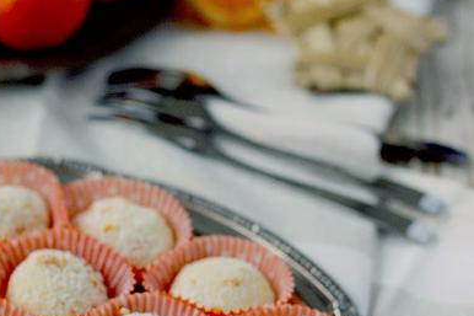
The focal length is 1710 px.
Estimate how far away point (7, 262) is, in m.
0.59
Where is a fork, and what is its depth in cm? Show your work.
Position in the image: (222, 156)
Edges: (100, 107), (434, 237)
Apparent size = sqrt((434 - 100)^2 + (237 - 107)^2) = 358 px
Real size ≈ 14.4 cm
Depth = focal length * real size / apparent size = 1710 * 14.4 / 358 = 68.8 cm
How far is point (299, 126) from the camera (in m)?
0.69
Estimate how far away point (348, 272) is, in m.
0.63
